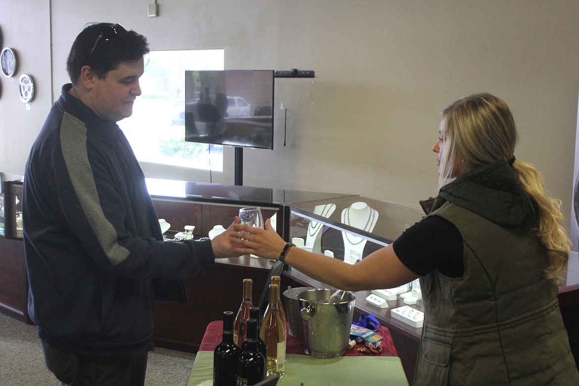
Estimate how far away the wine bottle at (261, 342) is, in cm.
136.0
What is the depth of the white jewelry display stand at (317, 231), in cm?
274.6
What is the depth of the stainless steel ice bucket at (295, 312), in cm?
181.3
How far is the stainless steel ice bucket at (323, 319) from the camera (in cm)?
169.3
